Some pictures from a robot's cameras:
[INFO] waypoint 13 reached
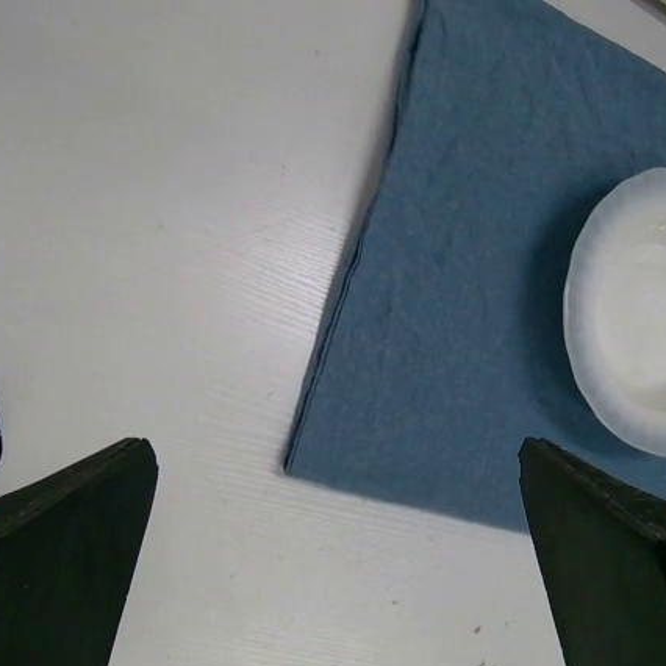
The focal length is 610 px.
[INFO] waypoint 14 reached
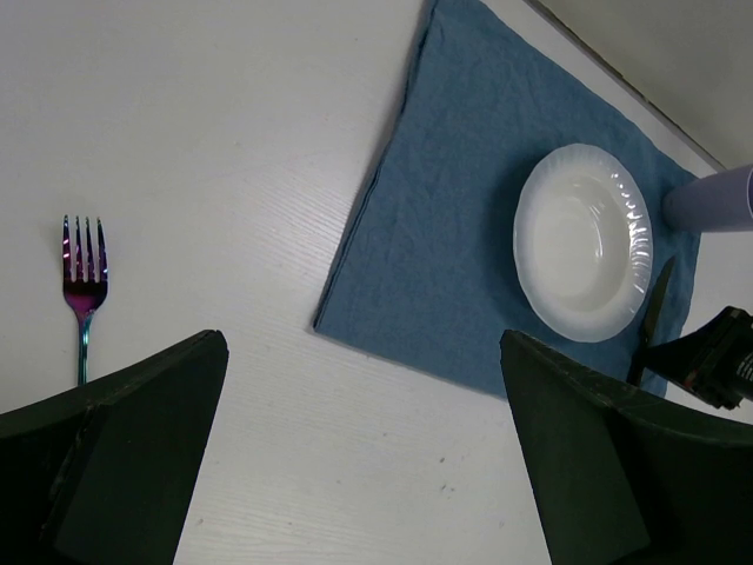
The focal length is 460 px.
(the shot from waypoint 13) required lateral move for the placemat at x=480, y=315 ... Right
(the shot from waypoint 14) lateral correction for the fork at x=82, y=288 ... Left
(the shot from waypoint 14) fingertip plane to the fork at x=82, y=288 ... 0.117 meters
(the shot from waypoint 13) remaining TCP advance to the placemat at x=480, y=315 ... 0.220 meters
